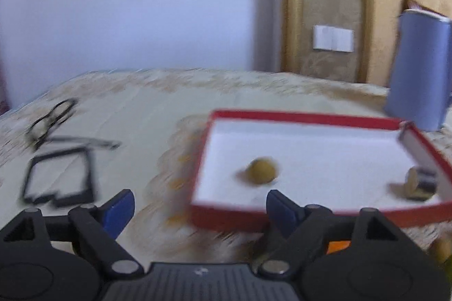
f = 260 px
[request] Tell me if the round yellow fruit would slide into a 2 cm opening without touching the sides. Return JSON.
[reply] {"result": false}
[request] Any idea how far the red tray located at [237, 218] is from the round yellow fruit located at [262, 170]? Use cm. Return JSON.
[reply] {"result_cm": 7.0}
